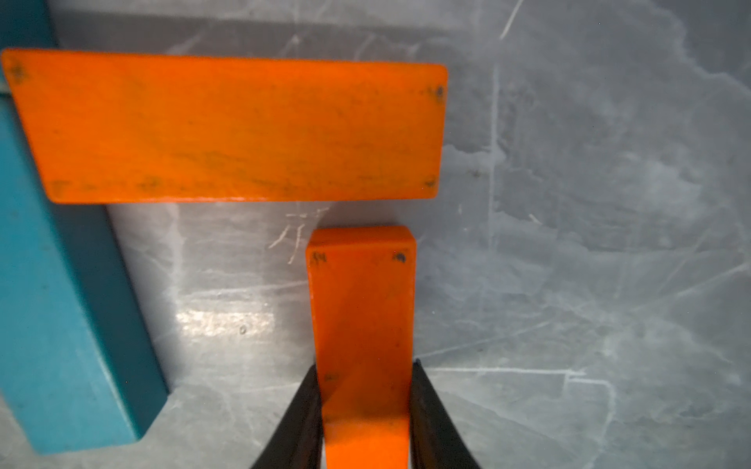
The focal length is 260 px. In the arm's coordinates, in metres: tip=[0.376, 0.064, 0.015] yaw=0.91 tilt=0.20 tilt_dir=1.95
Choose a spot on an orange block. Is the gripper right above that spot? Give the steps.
Orange block: pixel (142, 127)
Where the gripper would land: (369, 379)
Error right in the picture ≈ -0.052 m
Error up in the picture ≈ 0.079 m
Picture right, in the arm's axes = (cos(yaw), sin(yaw)) = (cos(0.91), sin(0.91)) = (0.614, 0.790)
Picture up, in the arm's axes = (-sin(yaw), cos(yaw)) = (-0.790, 0.614)
Move = error right × picture right + error up × picture up = -0.052 × (0.614, 0.790) + 0.079 × (-0.790, 0.614) = (-0.094, 0.007) m
Target = tip + move = (0.376, 0.064) + (-0.094, 0.007) = (0.282, 0.071) m
Length of the move = √((-0.094)² + 0.007²) = 0.094 m
Lined up (within 0.02 m)? 0.094 ≥ 0.02, so no
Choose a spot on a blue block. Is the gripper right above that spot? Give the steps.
Blue block: pixel (82, 383)
Where the gripper would land: (369, 379)
Error right in the picture ≈ -0.081 m
Error up in the picture ≈ 0.017 m
Picture right, in the arm's axes = (cos(yaw), sin(yaw)) = (cos(0.91), sin(0.91)) = (0.614, 0.790)
Picture up, in the arm's axes = (-sin(yaw), cos(yaw)) = (-0.790, 0.614)
Move = error right × picture right + error up × picture up = -0.081 × (0.614, 0.790) + 0.017 × (-0.790, 0.614) = (-0.063, -0.054) m
Target = tip + move = (0.376, 0.064) + (-0.063, -0.054) = (0.313, 0.010) m
Length of the move = √((-0.063)² + (-0.054)²) = 0.083 m
Lined up (within 0.02 m)? 0.083 ≥ 0.02, so no
